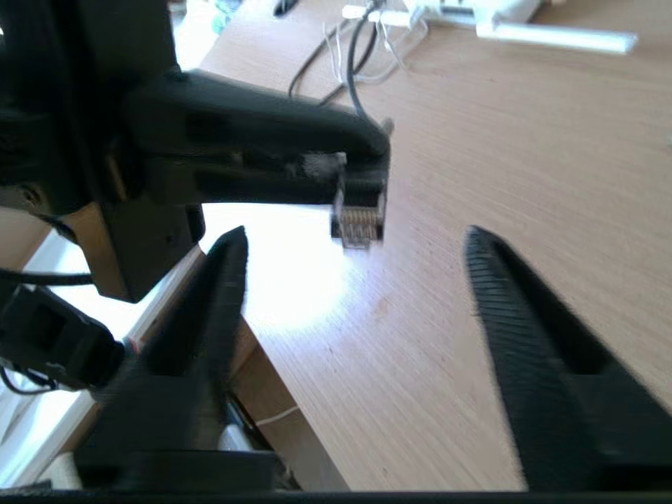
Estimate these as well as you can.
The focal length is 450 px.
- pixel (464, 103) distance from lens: 47.8 centimetres.
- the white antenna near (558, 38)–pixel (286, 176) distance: 40.4 centimetres.
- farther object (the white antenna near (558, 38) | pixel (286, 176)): The white antenna near (558, 38).
